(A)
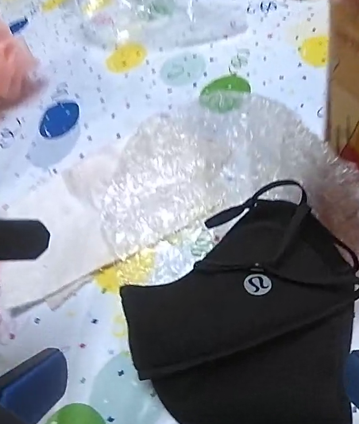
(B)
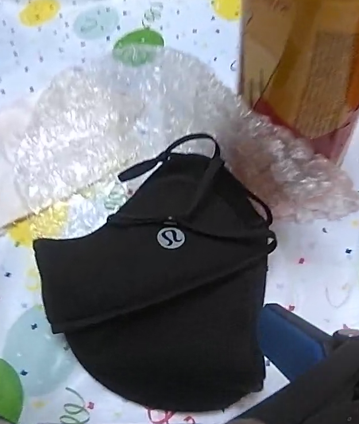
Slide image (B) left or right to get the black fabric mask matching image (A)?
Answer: Right.
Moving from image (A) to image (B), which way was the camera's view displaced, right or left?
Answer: Right.
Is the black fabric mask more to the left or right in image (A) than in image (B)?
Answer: Right.
